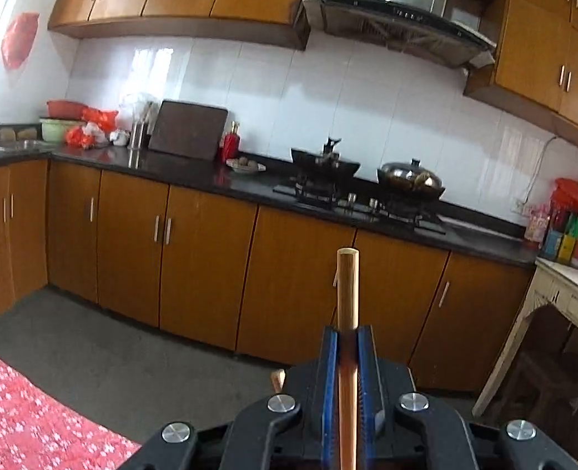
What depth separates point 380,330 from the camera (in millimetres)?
1331

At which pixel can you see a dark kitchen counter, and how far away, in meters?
(250,184), 1.402 meters

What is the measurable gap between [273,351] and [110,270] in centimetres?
84.1

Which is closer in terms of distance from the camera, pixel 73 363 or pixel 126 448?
pixel 126 448

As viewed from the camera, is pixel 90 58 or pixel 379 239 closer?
pixel 379 239

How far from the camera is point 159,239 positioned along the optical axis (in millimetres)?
1361

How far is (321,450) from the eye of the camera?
6.0 centimetres

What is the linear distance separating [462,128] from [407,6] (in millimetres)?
775

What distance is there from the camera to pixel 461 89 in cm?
155.5

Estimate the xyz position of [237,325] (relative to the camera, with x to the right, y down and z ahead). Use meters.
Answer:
(-0.227, 0.380, 1.412)

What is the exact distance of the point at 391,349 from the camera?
4.424 feet

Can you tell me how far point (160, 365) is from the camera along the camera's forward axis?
130.2 cm

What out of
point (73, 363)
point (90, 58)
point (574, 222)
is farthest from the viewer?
point (90, 58)

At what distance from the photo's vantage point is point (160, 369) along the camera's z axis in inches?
50.49

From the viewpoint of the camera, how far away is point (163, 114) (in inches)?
69.03

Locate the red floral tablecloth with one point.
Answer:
(5, 445)

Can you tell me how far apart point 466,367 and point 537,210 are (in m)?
0.997

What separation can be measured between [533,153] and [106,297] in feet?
7.893

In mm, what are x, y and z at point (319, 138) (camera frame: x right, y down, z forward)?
(149, -504, 1733)

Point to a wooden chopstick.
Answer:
(348, 289)
